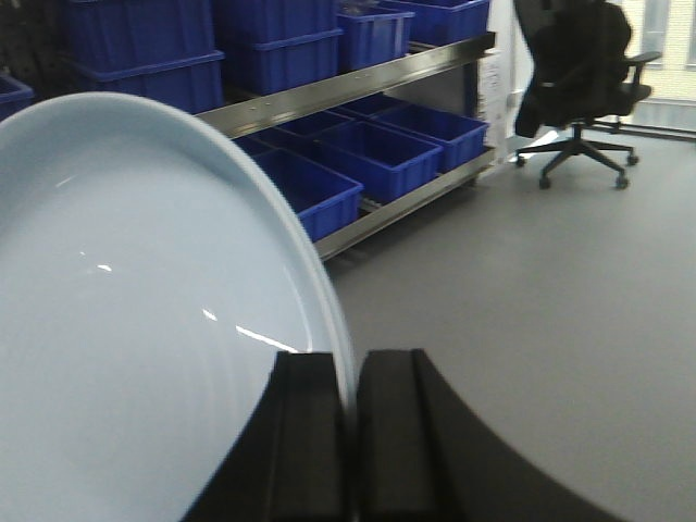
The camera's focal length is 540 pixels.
Input: Please report the distance between the lens and the point at (218, 60). Give it in feet. No need to be exact.
Output: 5 feet.
Input: How far back from the lens is the point at (522, 285)? Give it in feet. No need to be exact.
Output: 7 feet.
Input: What distance is the point at (314, 144) from the camera at? Give it in feet. No need to be exact.
Output: 8 feet.
Input: Let me know the depth of the point at (647, 157). Give it in feet. No need to be exact.
Output: 10 feet.
Input: Of the two, the point at (314, 153) and the point at (234, 297), which is closest to the camera?
Output: The point at (234, 297).
Input: the depth at the point at (370, 326)? Give it in feet. No need to be exact.
Output: 6 feet.
Input: What is the true 3D distance from the pale blue-white plate near (143, 315) to the point at (218, 60)? Give it in feet. No need to be exact.
Output: 5 feet.
Input: Please estimate how far the point at (522, 285) lies from the point at (314, 153). Give it in feet. No need to be exact.
Output: 4 feet.
